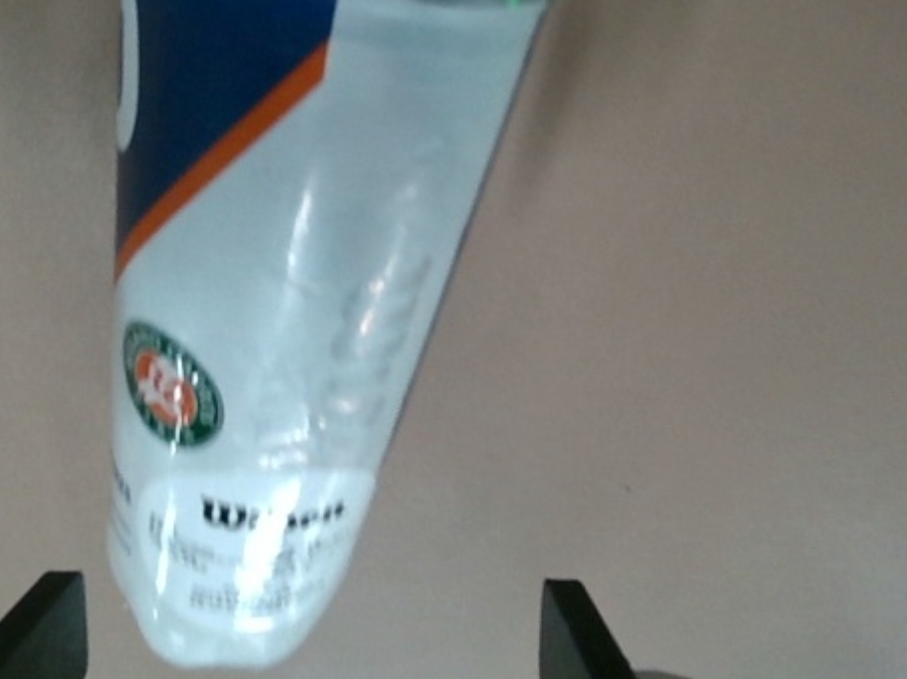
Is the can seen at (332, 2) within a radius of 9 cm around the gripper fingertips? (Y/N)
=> N.
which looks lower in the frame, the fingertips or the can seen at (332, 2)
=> The fingertips.
